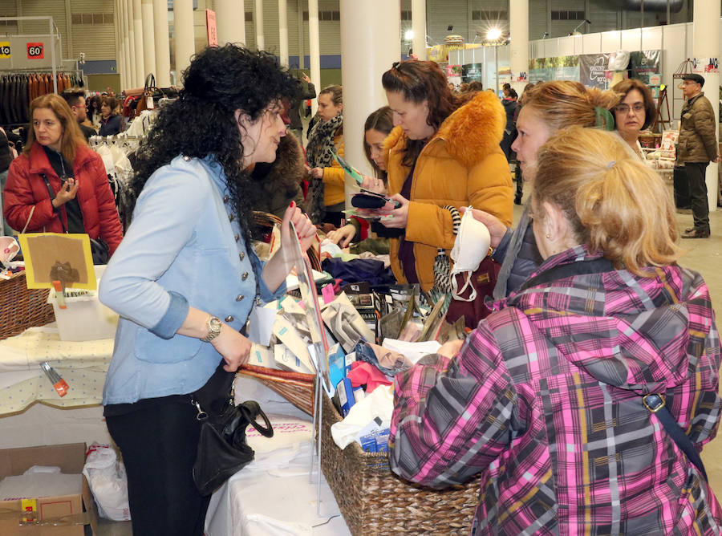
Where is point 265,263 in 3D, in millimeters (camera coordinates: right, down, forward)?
(-258, -12, 2137)

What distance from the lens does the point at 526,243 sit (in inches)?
77.1

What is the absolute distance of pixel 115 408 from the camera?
5.71 feet

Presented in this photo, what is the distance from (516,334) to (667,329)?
21cm

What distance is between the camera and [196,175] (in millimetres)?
1685

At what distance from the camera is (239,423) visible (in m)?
1.83

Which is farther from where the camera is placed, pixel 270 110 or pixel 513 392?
pixel 270 110

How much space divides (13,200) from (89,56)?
32.1 metres

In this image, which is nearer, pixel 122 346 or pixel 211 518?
pixel 122 346

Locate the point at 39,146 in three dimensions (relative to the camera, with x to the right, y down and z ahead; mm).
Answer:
(-1867, -706, 4570)

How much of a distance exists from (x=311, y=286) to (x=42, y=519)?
1.85 meters

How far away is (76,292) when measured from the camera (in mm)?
2578

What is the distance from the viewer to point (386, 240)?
11.6 ft

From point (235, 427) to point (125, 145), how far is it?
17.5ft

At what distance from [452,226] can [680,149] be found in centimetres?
716

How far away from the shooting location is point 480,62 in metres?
20.3

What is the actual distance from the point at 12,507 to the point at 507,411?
92.2 inches

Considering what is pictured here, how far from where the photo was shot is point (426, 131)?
2881 millimetres

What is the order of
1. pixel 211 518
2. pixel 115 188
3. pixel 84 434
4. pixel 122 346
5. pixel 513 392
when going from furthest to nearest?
1. pixel 115 188
2. pixel 84 434
3. pixel 211 518
4. pixel 122 346
5. pixel 513 392

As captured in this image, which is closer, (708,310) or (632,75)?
(708,310)

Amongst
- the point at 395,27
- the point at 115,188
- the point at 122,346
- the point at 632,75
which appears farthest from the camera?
the point at 632,75

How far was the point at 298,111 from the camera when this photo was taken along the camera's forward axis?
607cm

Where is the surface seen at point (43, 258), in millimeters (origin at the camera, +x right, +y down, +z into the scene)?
(-1001, -29, 2482)
